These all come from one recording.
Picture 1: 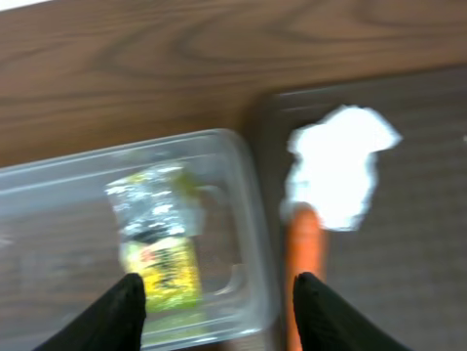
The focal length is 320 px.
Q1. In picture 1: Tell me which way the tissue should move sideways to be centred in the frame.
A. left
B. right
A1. A

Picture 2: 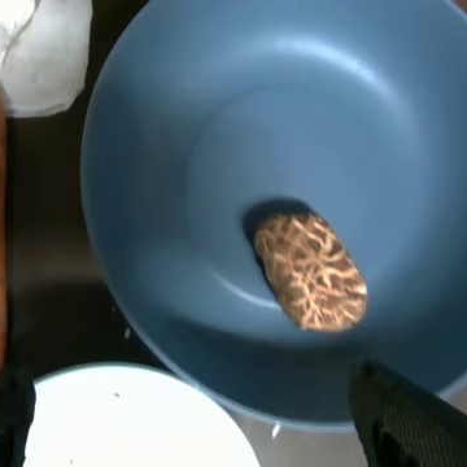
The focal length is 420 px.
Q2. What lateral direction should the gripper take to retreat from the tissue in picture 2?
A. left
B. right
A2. B

